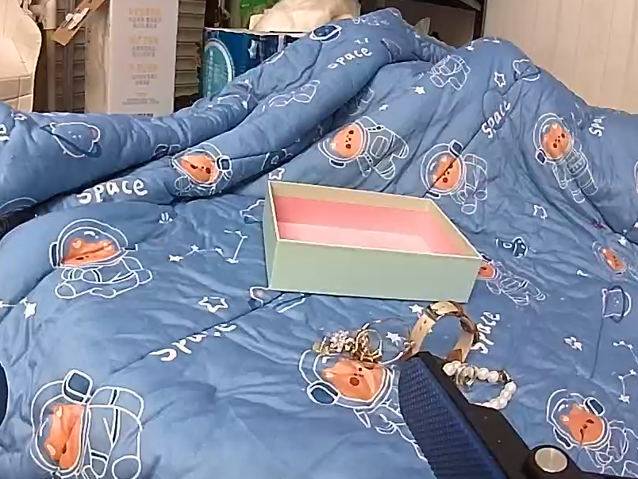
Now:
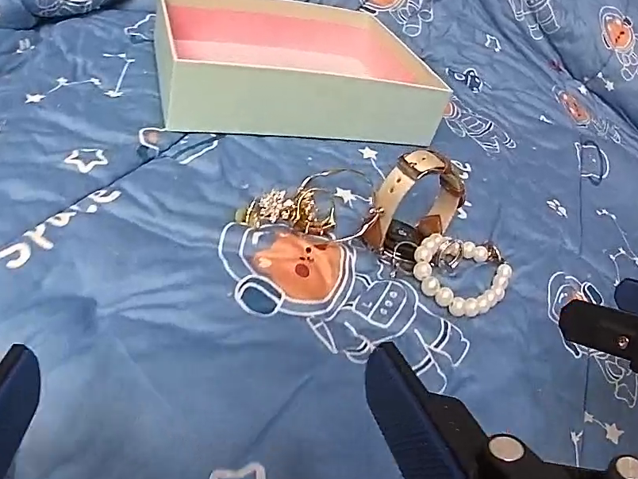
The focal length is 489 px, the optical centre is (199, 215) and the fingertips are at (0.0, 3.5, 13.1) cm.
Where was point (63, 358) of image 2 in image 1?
[194, 414]
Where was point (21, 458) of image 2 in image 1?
[159, 469]
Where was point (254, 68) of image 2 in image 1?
[337, 247]
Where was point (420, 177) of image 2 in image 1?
[439, 318]
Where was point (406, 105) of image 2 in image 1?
[448, 272]
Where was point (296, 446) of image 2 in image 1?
[336, 474]
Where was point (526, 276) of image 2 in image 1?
[531, 392]
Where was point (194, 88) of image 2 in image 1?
[291, 260]
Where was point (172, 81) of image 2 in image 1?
[275, 254]
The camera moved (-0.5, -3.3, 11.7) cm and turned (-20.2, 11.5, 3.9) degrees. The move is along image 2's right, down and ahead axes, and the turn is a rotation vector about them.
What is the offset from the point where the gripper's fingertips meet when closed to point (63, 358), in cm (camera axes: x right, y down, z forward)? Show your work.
Same point in image 1: (194, 414)
Lens distortion: too large to triangulate
Estimated depth ~ 16.7 cm
Right of the camera ~ -4.9 cm
Down from the camera ~ 5.2 cm
Offset = (right, down, depth) - fingertips = (-4.9, 5.2, 16.7) - (0.0, 3.5, 13.1) = (-4.9, 1.7, 3.6) cm
Between the fingers? no
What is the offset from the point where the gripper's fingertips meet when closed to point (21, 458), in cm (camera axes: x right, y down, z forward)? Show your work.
Same point in image 1: (159, 469)
Lens distortion: noticeable, but triangulation still works here
With the camera's turn undone = (159, 469) rotated by (20.2, -11.5, -3.9) degrees = (77, 287)
Parallax in y = 287 - 458 = -171 px
Pixels from centre = 287 - 215 = 72 px
Depth = (focal length * move down - pixels from centre * move ahead) / parallax = (489 * (-3.3) - 72 * 11.7) / (-171) = (-1613.7 - 842.4) / (-171) = -2456.1 / (-171) = 14.4 cm
Right of the camera ~ -6.0 cm
Down from the camera ~ 8.3 cm
Offset = (right, down, depth) - fingertips = (-6.0, 8.3, 14.4) - (0.0, 3.5, 13.1) = (-6.0, 4.8, 1.3) cm
Between the fingers? no
